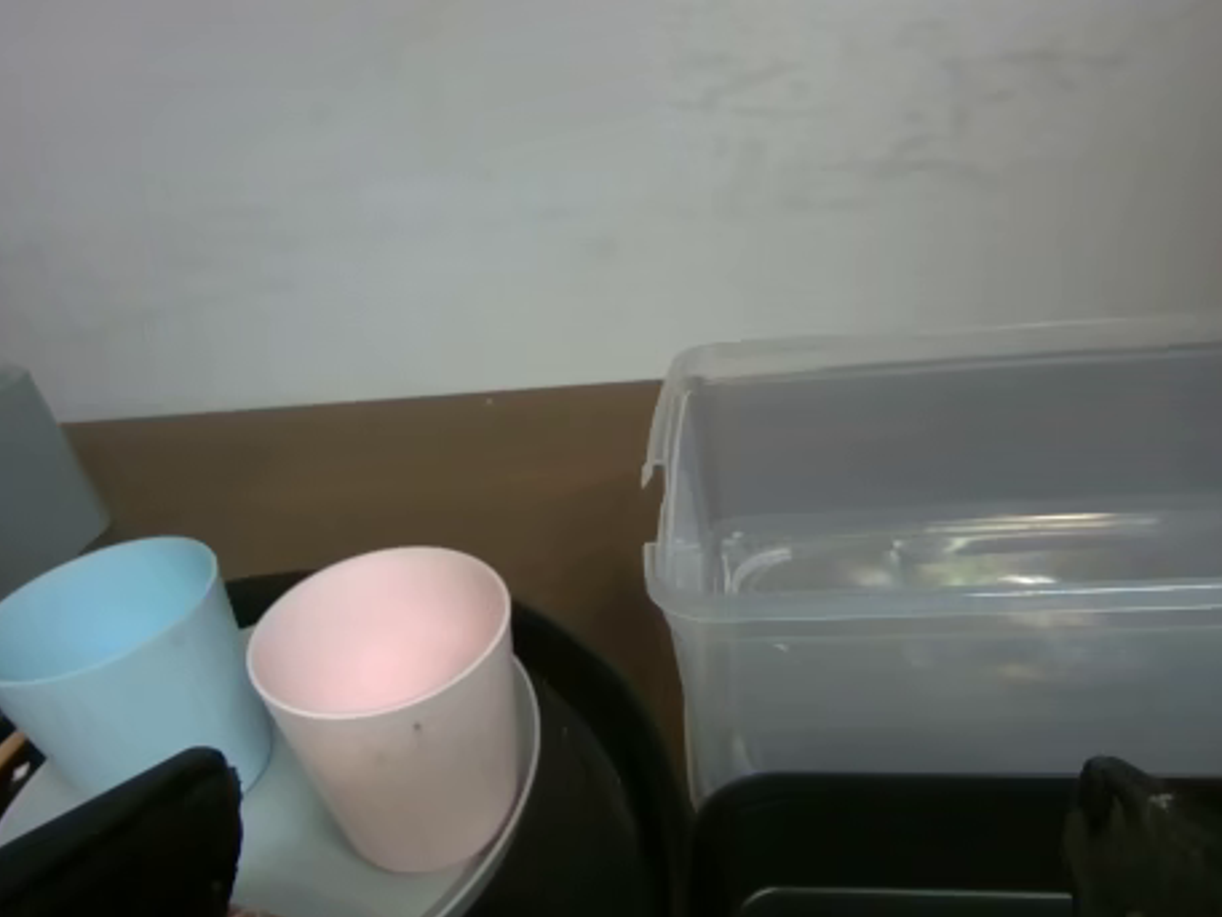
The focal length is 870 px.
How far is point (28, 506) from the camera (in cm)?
46.8
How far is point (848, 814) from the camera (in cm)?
25.7
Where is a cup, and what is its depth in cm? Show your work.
Location: (378, 656)
Edge pixels: (337, 565), (496, 831)
Size in the image = √((496 − 337)² + (831 − 565)²) = 310 px
True size ≈ 9.8 cm
Distance from the camera = focal length × true size / size in the image = 870 × 9.8 / 310 = 27.5 cm
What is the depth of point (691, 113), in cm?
54.5
